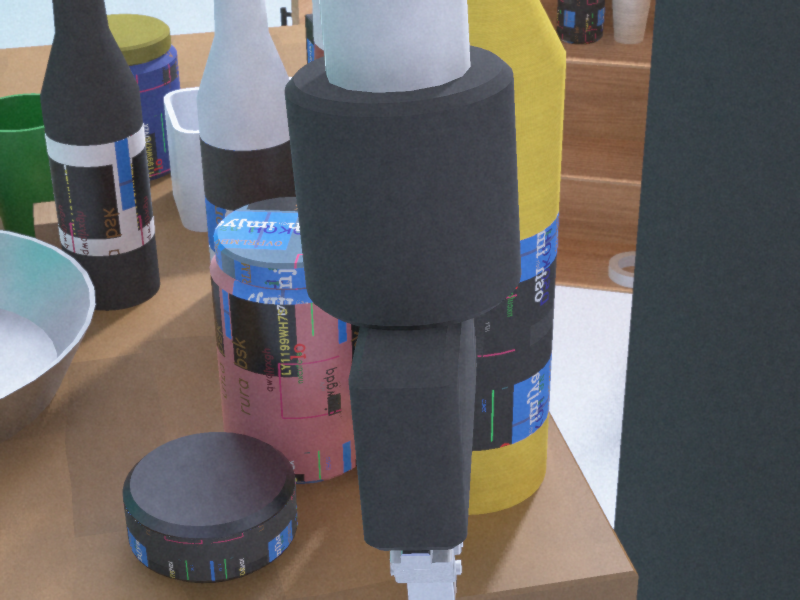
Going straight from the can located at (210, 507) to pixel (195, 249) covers 13.3 inches.
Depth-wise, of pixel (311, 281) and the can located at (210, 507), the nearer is pixel (311, 281).
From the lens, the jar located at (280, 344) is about 28.0 inches away.
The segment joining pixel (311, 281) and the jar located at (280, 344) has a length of 10.8 inches.
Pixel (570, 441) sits 94.8 inches from the camera.
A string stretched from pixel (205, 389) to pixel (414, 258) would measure 17.6 inches.
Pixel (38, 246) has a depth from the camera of 35.7 inches.
